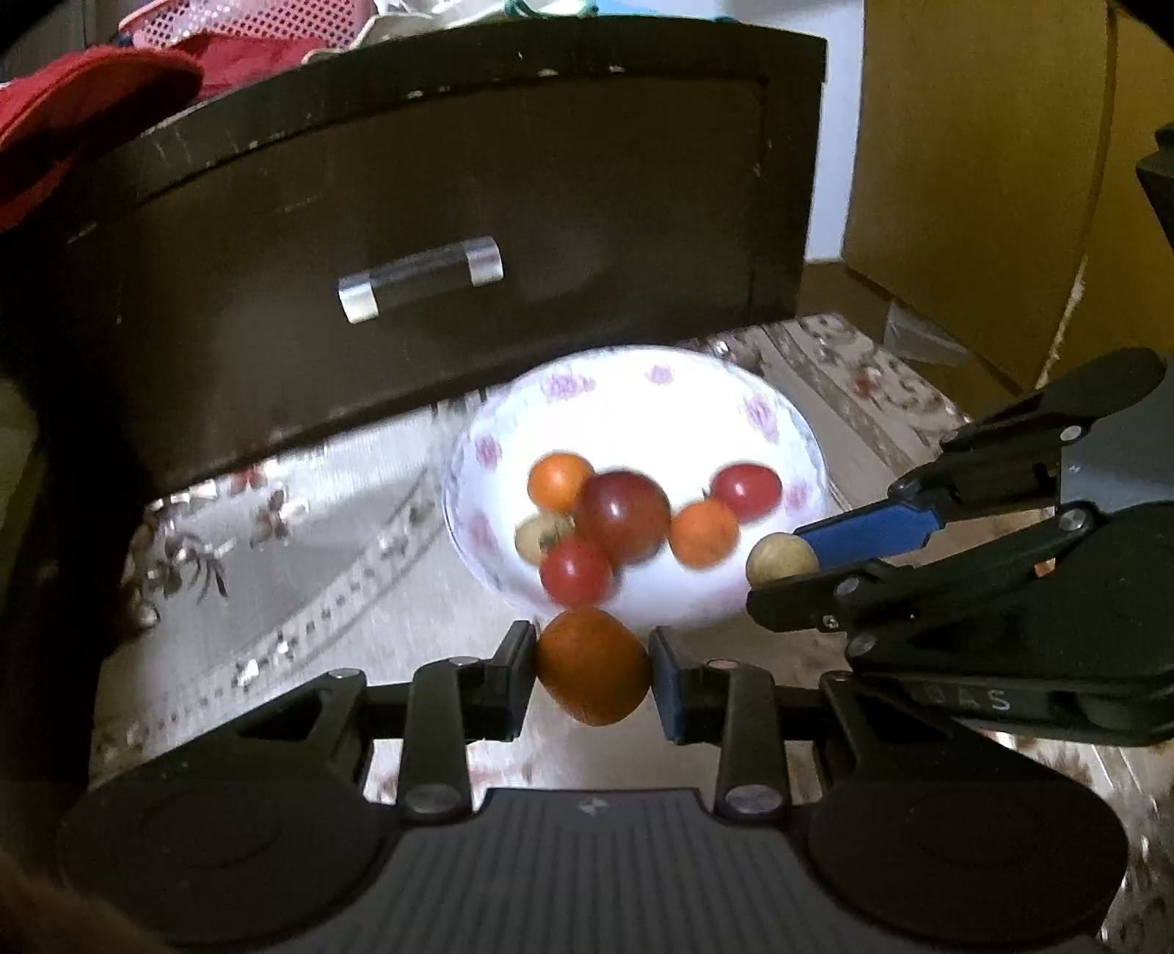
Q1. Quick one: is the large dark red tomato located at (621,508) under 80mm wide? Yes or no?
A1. yes

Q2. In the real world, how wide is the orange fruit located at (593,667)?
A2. 32mm

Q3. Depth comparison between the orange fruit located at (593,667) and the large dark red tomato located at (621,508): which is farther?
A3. the large dark red tomato

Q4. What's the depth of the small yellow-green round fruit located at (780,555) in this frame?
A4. 169mm

